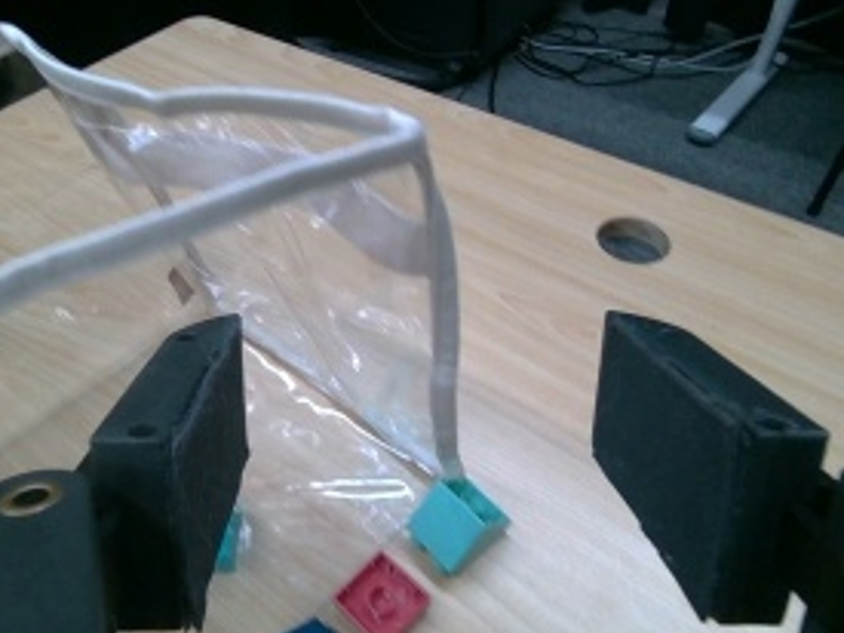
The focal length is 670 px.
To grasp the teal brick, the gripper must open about 4.1 cm.
